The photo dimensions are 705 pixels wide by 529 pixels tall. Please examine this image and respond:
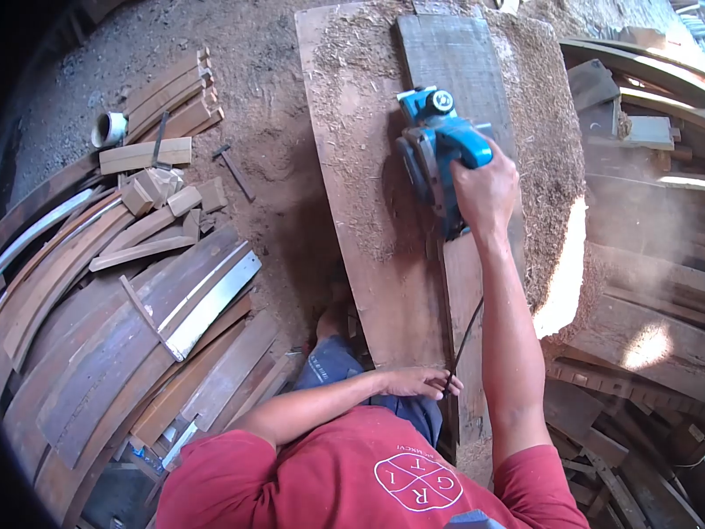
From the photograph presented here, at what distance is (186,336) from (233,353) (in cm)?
28.1

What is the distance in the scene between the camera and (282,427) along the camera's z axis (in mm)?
361

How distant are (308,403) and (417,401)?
1.127 ft

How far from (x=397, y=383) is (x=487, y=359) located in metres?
0.20

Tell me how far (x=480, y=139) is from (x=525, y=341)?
270 millimetres

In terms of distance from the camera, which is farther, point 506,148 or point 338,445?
point 506,148

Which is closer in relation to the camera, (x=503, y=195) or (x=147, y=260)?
(x=503, y=195)

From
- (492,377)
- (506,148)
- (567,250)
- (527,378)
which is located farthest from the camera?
(567,250)

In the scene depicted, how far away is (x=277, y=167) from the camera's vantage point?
1097 mm

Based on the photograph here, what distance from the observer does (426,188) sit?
39.3 cm

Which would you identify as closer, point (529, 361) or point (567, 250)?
point (529, 361)

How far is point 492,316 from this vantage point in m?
0.31

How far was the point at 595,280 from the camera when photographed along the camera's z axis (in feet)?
2.38

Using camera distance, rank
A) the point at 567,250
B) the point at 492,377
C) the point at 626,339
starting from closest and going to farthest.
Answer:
the point at 492,377
the point at 567,250
the point at 626,339

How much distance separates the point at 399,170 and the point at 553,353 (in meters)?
1.17

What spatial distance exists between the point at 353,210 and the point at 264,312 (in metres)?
0.93

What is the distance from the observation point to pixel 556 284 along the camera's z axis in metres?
0.55

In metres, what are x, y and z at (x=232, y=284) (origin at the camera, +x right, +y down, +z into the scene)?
(-0.497, 0.078, 1.043)

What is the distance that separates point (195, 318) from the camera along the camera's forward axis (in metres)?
0.88

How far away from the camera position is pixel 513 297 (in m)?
0.29

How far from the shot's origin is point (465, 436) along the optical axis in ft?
2.19

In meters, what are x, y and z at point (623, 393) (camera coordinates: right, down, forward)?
(1.222, 0.598, 0.658)

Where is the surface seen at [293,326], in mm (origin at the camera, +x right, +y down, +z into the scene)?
(-297, 298, 1293)
